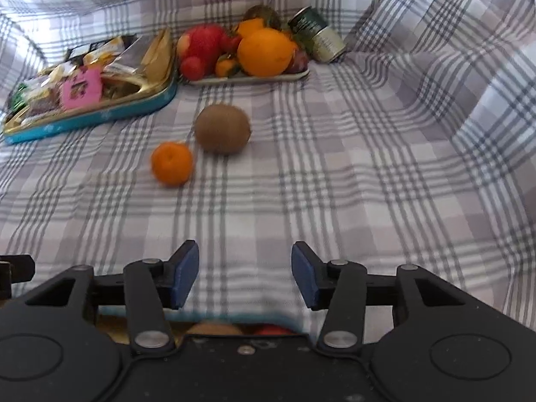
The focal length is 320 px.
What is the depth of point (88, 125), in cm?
40.6
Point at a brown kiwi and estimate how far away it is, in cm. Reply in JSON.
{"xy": [222, 126], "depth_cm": 31.8}
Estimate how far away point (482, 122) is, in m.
0.25
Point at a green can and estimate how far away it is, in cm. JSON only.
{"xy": [308, 25], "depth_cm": 47.1}
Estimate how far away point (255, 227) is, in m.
0.27
